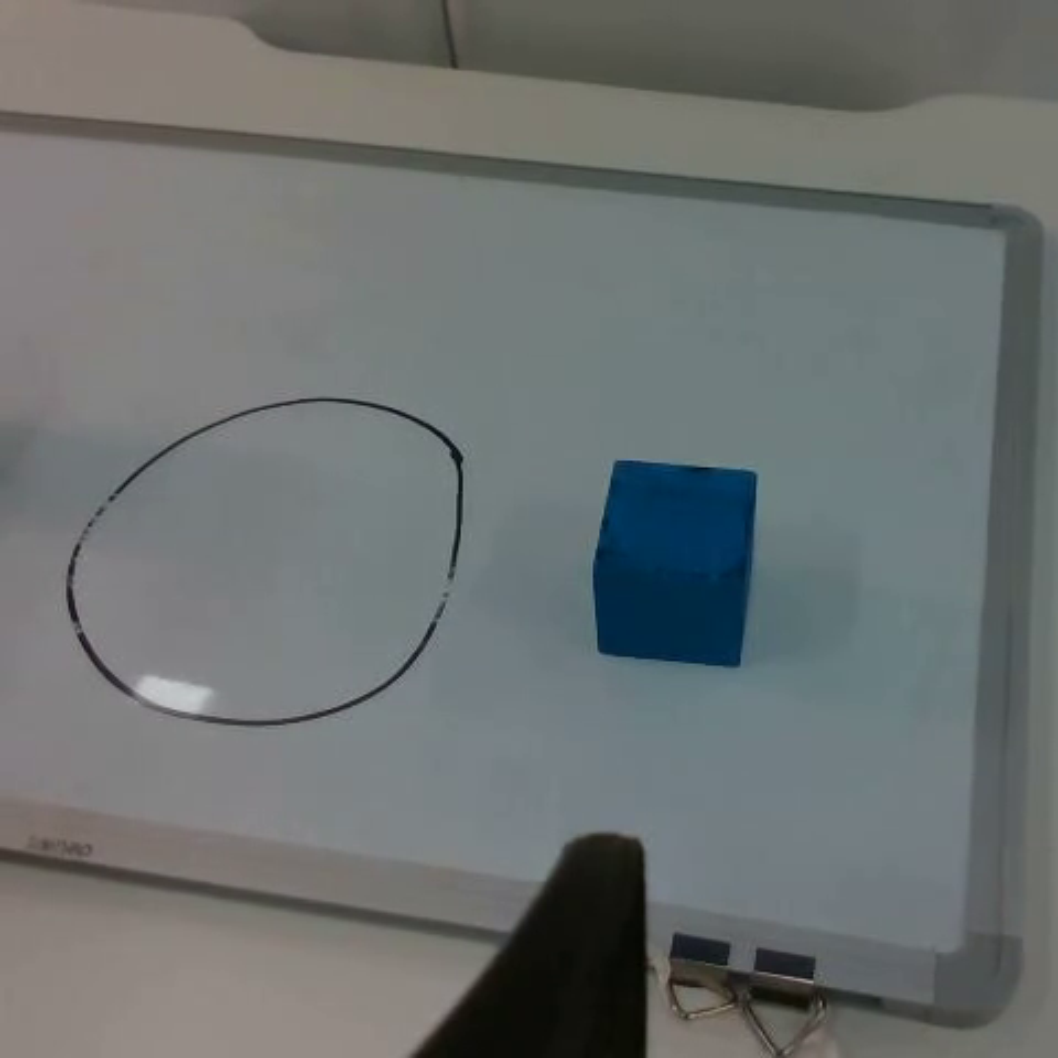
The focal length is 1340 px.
For a two-finger grasp, how wide is the blue cube? Tell me briefly.
Answer: The blue cube: about 0.050 m.
How far off is the blue cube from whoever took this picture? Tell me briefly.
Answer: The blue cube sits about 0.434 m away.
Camera distance of the black drawn circle? Tell me briefly.
Answer: About 0.537 m from the camera.
how far is the blue cube seen at [673, 560] from the black drawn circle seen at [457, 461] in real life
Tell me briefly.
Answer: roughly 0.142 m
